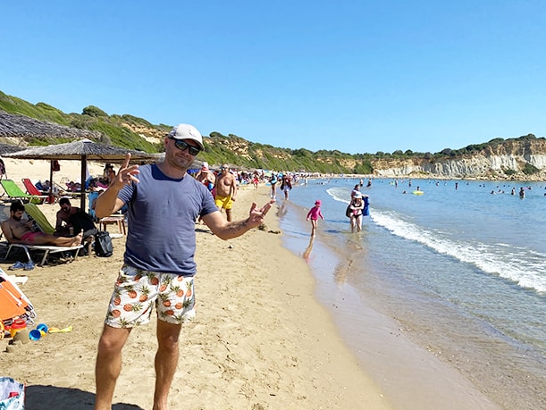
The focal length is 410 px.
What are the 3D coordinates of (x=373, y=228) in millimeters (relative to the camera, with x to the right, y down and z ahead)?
(4207, 977, 16844)

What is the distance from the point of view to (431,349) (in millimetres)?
5061

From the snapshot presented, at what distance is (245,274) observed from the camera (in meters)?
7.33

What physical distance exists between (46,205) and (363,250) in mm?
11544

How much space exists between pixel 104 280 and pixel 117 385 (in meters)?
3.32

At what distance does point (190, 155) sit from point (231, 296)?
150 inches

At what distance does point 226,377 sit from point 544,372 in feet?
12.1

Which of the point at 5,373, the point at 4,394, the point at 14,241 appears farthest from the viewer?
the point at 14,241

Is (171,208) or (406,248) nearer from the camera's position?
(171,208)

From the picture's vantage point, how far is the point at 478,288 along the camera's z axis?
26.4 ft

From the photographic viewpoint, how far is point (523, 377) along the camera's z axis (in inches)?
175

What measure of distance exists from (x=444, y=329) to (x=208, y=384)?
3.89 metres

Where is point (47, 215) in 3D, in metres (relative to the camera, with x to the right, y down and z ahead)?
(-6.91, 0.34, 12.53)

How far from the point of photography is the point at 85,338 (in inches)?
159

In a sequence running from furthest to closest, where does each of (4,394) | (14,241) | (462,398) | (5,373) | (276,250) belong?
(276,250)
(14,241)
(462,398)
(5,373)
(4,394)

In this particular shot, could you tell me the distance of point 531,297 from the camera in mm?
7443

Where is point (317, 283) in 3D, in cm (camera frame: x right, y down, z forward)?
(87, 153, 785)

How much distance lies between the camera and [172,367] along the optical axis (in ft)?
8.47

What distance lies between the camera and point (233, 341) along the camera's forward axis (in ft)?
14.1

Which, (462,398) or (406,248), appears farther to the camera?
(406,248)

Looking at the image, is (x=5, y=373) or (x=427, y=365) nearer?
(x=5, y=373)

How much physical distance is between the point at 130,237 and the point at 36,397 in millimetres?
1594

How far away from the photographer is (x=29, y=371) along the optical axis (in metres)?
3.33
